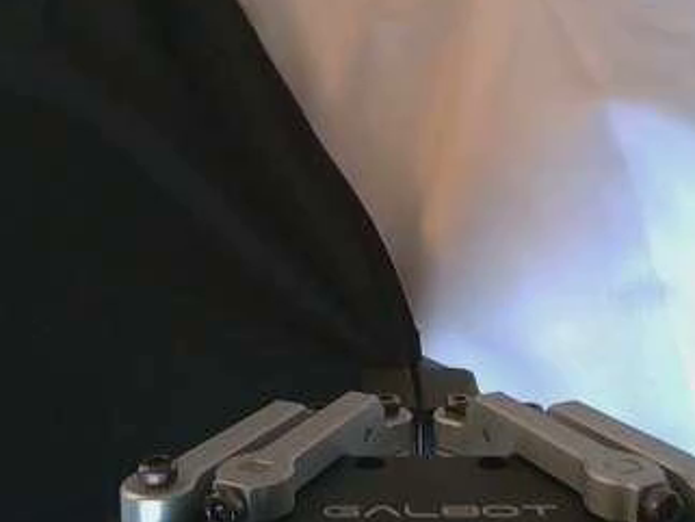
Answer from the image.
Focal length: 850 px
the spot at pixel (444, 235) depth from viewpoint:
25.5 centimeters
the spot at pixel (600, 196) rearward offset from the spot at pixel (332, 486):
11.2 centimeters
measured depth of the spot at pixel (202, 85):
31.3 centimeters
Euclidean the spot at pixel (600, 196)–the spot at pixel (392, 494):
14.4 centimeters
